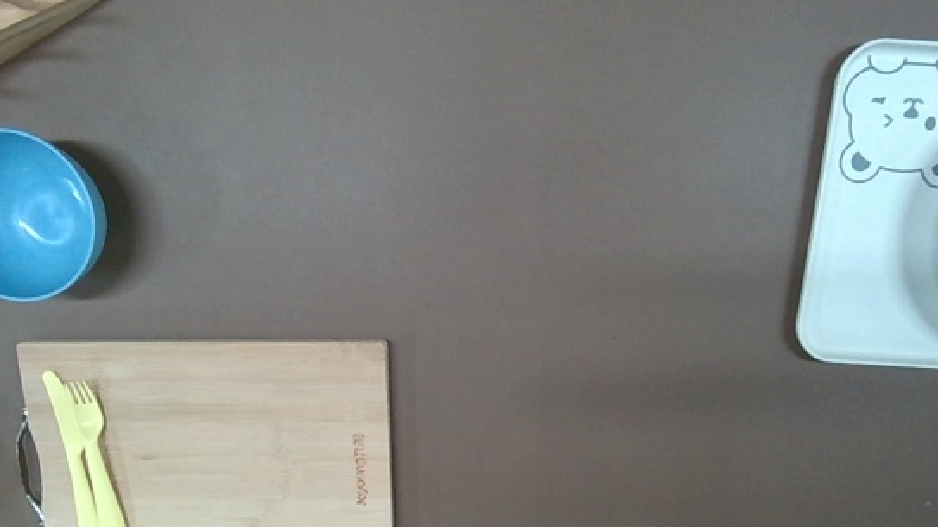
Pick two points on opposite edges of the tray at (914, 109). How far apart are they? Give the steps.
Physical size ≈ 26.8 cm
Edges: (907, 365), (926, 42)
Apparent size = √((926 - 907)² + (365 - 42)²) = 324 px
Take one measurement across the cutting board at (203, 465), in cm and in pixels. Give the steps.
Physical size ≈ 32.4 cm
Edges: (41, 466), (390, 464)
Apparent size = √((390 - 41)² + (466 - 464)²) = 349 px
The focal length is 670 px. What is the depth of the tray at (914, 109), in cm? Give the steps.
Distance from the camera = focal length × physical size / apparent size = 670 × 26.8 / 324 = 55.4 cm
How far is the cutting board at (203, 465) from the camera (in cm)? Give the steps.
Distance from the camera = focal length × physical size / apparent size = 670 × 32.4 / 349 = 62.2 cm
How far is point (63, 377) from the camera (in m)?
0.596
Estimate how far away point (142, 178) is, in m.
0.571
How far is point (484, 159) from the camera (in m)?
0.564
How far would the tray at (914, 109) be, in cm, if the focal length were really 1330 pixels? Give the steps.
Distance from the camera = focal length × physical size / apparent size = 1330 × 26.8 / 324 = 110.0 cm
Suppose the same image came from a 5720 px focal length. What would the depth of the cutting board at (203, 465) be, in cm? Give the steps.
Distance from the camera = focal length × physical size / apparent size = 5720 × 32.4 / 349 = 531.0 cm
